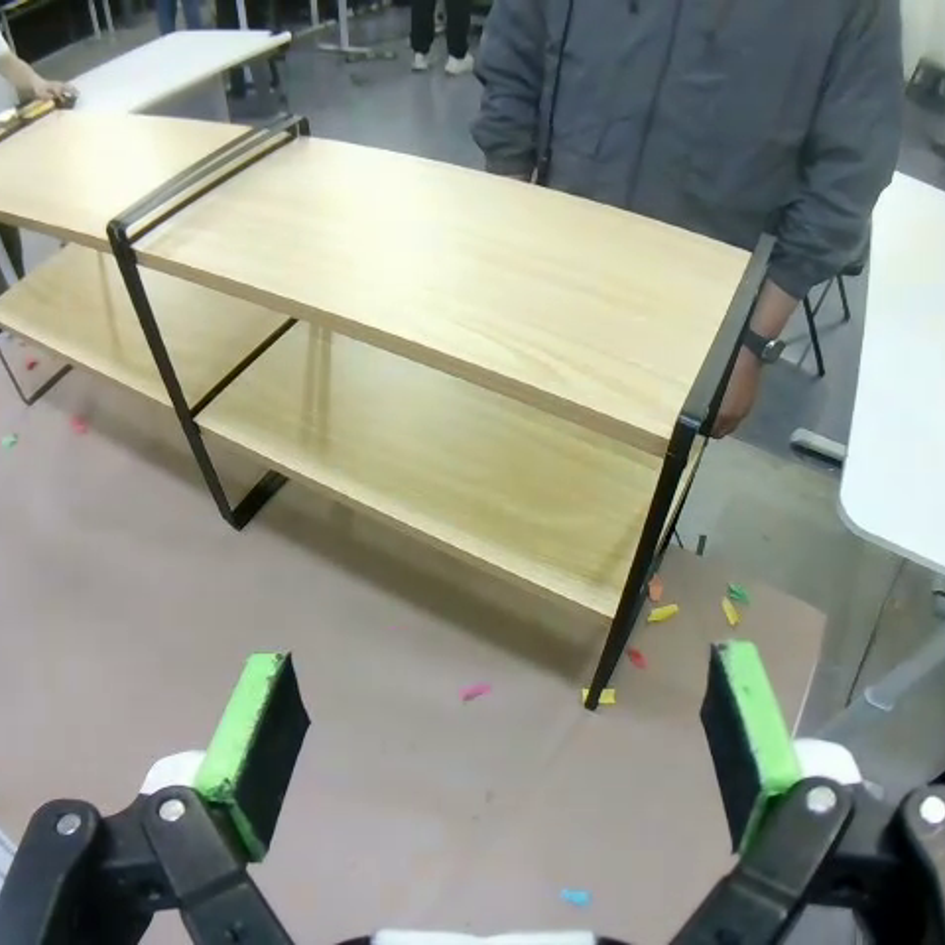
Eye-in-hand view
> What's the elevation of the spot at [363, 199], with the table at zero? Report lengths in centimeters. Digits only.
34.1
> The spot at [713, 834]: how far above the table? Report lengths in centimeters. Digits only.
0.0
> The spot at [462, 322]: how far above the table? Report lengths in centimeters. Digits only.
34.2
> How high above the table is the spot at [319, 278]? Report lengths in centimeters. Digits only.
34.2
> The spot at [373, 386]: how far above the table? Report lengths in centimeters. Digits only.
15.7
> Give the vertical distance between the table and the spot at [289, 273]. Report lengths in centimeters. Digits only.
34.1
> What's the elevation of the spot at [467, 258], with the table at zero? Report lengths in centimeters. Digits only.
34.3
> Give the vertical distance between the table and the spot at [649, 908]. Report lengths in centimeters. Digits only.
0.0
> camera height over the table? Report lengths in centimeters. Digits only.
59.0
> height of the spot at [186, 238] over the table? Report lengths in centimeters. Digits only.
34.3
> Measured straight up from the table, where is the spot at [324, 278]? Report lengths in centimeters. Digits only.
34.2
